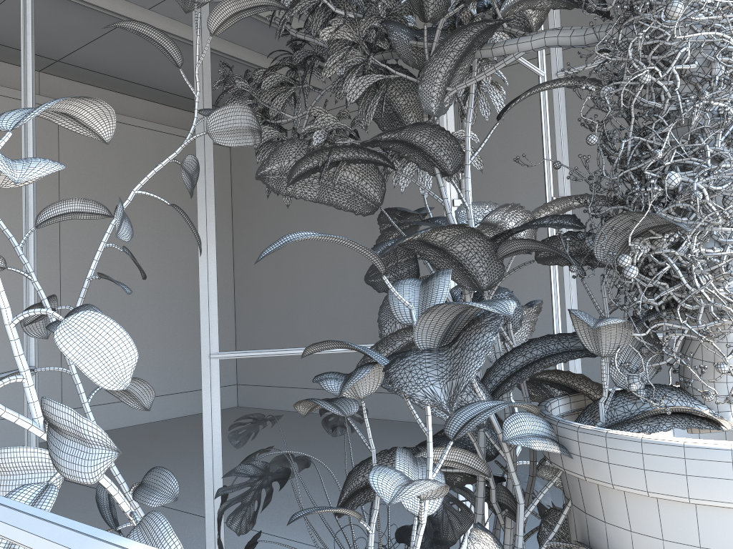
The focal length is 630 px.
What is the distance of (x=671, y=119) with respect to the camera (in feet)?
3.28

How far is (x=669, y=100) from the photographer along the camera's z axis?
3.34 ft

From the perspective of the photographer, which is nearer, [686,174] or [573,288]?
[686,174]

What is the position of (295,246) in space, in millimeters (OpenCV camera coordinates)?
(-937, -376, 8432)

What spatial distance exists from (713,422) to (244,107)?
2.90 ft

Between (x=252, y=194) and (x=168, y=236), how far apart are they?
1.33m

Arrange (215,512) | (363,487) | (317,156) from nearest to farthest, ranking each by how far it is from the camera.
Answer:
1. (363,487)
2. (317,156)
3. (215,512)

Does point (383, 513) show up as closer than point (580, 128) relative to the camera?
Yes

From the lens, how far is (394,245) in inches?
40.4

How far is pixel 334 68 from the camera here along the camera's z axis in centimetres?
131

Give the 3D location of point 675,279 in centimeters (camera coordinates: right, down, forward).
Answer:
(49, 1, 101)

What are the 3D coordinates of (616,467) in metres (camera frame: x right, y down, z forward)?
(0.34, 0.26, 0.85)

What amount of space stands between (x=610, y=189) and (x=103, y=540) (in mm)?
937

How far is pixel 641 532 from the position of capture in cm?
86

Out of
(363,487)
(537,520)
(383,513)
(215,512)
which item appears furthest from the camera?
(383,513)

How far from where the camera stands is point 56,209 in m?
1.09

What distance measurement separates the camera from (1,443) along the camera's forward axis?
6.60m

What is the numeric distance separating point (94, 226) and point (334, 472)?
175 inches

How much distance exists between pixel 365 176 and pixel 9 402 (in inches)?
261

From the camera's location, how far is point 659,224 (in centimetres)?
91

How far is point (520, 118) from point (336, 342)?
6092 millimetres

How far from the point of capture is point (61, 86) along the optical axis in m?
7.84
